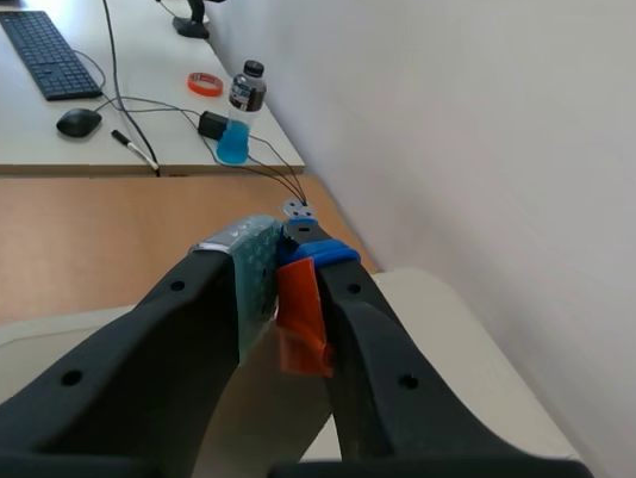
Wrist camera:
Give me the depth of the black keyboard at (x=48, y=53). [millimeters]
1060
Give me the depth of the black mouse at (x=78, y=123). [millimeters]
899
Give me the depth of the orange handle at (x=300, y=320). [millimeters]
106
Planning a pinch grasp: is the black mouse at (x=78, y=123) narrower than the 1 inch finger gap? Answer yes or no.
no
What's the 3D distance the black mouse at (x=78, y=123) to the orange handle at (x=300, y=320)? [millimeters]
949
